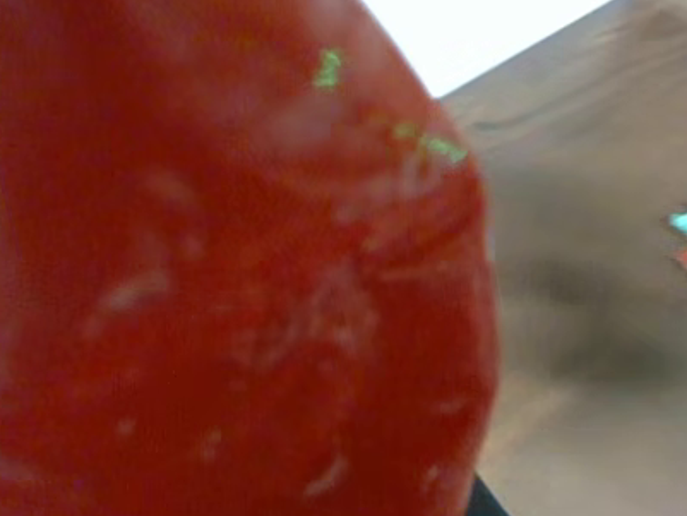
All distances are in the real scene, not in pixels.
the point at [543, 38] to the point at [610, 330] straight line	46 cm
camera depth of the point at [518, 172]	61 cm
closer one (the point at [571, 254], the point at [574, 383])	the point at [574, 383]
